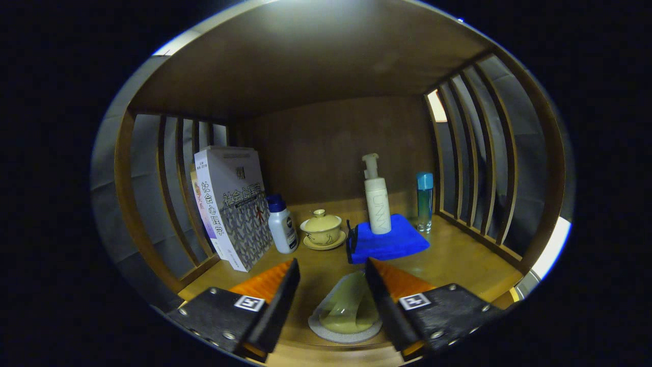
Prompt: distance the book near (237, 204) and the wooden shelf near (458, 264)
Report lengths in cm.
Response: around 38.4 centimetres

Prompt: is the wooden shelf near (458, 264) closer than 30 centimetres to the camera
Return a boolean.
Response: true

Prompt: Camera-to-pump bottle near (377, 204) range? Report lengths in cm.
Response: around 31.1 centimetres

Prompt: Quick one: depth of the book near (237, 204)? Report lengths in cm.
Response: around 25.8 centimetres

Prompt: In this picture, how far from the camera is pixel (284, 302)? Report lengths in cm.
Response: around 8.2 centimetres

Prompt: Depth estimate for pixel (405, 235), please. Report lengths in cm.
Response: around 27.9 centimetres

